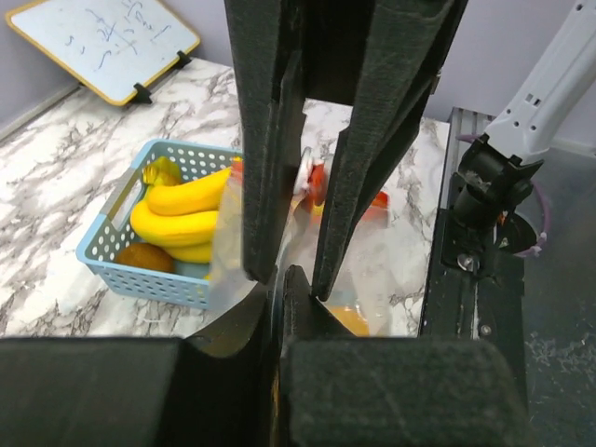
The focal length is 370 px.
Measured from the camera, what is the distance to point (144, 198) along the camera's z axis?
45.7cm

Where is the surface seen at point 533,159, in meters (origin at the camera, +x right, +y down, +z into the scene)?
(0.274, -0.081, 0.428)

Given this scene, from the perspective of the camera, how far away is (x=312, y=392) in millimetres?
30

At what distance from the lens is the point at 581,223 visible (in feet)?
1.883

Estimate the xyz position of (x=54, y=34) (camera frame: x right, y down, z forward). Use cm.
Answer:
(-42.1, -33.0, 61.6)

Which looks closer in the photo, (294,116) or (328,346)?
(328,346)

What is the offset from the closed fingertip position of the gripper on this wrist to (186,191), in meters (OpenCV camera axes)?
(-0.121, -0.060, 0.259)

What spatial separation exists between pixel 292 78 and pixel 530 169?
17.50 inches

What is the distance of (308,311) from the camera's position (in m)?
0.094

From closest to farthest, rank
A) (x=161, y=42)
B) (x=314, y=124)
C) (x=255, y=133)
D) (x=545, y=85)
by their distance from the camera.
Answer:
(x=255, y=133) < (x=545, y=85) < (x=314, y=124) < (x=161, y=42)

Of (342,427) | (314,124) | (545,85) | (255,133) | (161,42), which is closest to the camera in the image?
(342,427)

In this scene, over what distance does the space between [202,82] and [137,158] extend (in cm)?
34.9

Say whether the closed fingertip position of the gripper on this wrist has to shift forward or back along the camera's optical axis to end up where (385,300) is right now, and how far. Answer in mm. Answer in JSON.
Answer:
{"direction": "forward", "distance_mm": 318}

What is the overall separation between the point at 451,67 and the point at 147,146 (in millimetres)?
576

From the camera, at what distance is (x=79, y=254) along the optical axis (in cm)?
37.6

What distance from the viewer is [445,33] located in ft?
0.382

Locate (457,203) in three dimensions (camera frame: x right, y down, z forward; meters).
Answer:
(0.233, -0.037, 0.543)

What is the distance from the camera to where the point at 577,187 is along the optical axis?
626 mm

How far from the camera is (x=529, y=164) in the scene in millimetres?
431

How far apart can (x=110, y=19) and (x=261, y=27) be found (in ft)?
2.590

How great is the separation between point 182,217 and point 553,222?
558 mm

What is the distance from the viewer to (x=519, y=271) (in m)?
0.510

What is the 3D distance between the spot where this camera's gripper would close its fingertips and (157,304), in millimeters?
342

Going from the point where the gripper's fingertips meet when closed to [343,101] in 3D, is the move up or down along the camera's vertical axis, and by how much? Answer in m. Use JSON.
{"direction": "up", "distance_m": 0.068}

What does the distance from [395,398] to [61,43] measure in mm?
795

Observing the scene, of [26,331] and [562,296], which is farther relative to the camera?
[562,296]

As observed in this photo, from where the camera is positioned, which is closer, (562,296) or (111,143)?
(562,296)
